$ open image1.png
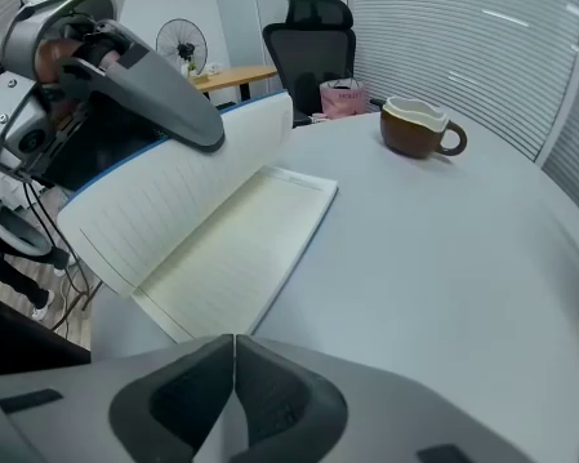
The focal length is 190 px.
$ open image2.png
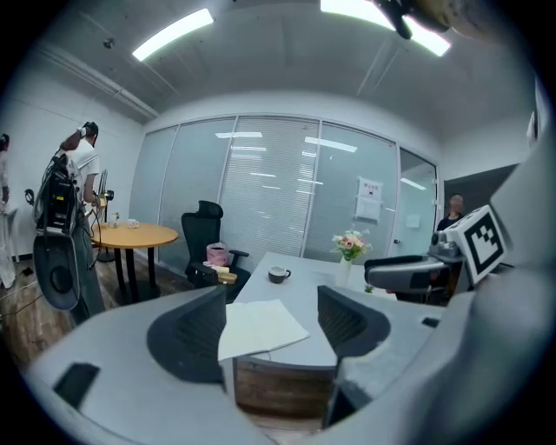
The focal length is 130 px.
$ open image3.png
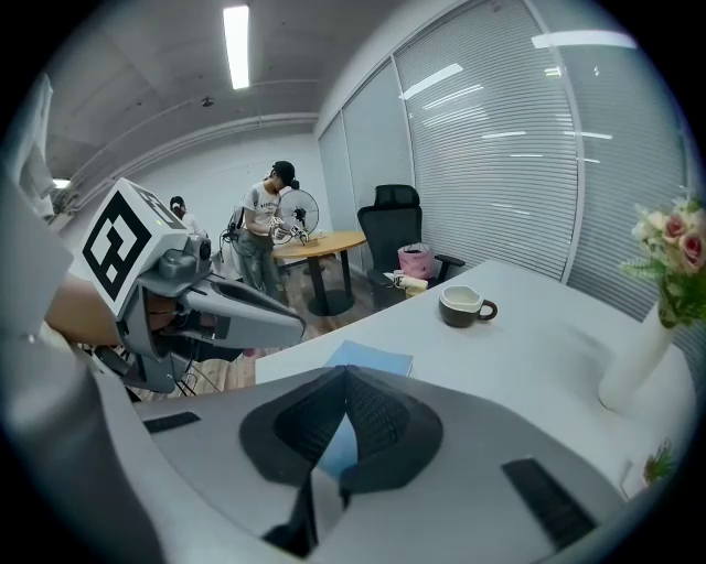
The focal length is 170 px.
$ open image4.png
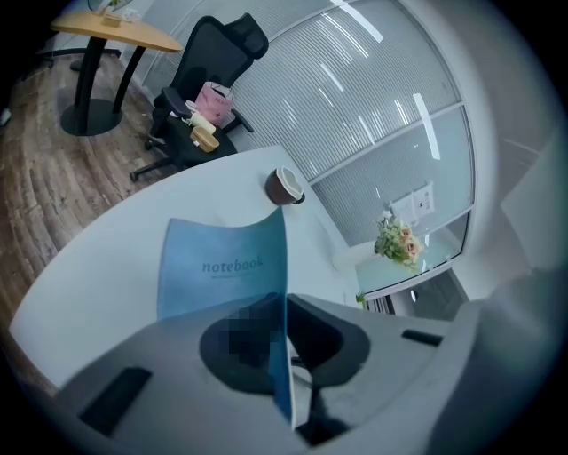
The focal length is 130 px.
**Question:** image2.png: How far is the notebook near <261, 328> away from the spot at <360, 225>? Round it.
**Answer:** 143 cm

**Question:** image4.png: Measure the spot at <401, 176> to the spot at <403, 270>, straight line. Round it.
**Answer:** 140 cm

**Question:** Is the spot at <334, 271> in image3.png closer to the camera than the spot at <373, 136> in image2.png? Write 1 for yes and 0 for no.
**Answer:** 0

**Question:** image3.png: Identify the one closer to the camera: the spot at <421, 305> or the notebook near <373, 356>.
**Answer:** The notebook near <373, 356>

